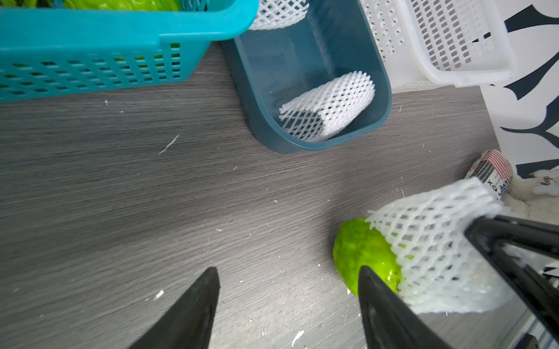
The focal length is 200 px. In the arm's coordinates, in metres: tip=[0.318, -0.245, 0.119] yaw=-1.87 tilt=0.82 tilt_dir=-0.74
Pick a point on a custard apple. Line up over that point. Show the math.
Custard apple: pixel (362, 256)
Spot straight below the gripper: (239, 251)
Offset right in the picture ≈ 0.098 m
Offset up in the picture ≈ -0.003 m
Picture right, in the arm's axes = (cos(yaw), sin(yaw)) = (cos(-1.87), sin(-1.87)) = (-0.295, -0.956)
Picture up, in the arm's axes = (-sin(yaw), cos(yaw)) = (0.956, -0.295)
Move = offset right × picture right + offset up × picture up = 0.098 × (-0.295, -0.956) + (-0.003) × (0.956, -0.295) = (-0.032, -0.093) m
Goal = tip + move = (0.318, -0.245) + (-0.032, -0.093) = (0.286, -0.338) m
Length of the move = √((-0.032)² + (-0.093)²) = 0.098 m
Lined up to begin with (within 0.02 m)? 0.098 ≥ 0.02, so no
